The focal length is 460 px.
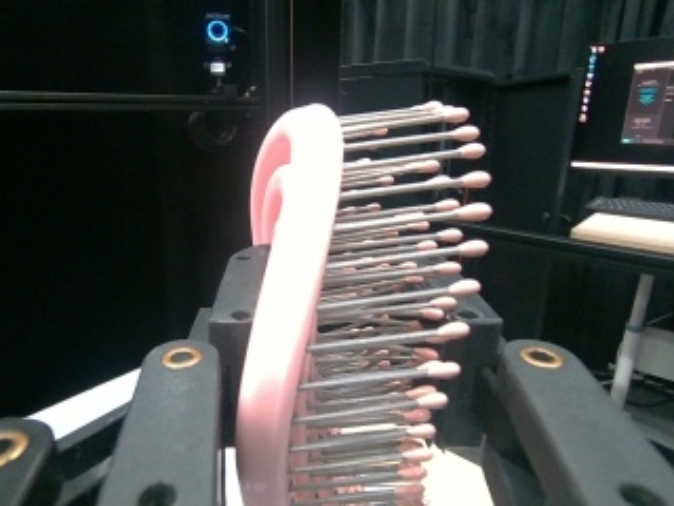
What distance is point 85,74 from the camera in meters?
1.042

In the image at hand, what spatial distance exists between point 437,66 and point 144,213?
38.13 inches

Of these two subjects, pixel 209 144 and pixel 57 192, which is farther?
pixel 209 144

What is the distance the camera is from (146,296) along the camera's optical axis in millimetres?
1303

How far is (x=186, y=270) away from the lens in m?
1.394

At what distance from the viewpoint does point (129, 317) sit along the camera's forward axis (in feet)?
4.191

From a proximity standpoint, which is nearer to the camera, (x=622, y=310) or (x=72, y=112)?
(x=72, y=112)

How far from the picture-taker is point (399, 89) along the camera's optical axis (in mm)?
1417

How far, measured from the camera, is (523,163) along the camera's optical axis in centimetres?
159.5

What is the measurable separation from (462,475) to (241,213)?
118.1 cm

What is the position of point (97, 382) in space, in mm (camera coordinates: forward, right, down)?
(1242, -681, 370)

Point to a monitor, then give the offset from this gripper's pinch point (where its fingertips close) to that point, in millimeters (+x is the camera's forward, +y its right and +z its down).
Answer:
(670, 106), offset (1168, 870, -391)

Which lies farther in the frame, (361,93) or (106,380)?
(361,93)

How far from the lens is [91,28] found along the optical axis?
1032mm

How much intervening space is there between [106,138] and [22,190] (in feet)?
0.786

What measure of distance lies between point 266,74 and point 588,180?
1.037 meters

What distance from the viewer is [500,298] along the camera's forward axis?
181.5cm

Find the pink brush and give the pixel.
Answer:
(291, 306)

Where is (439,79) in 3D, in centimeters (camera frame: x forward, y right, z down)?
(145.5, 31.3, -54.0)
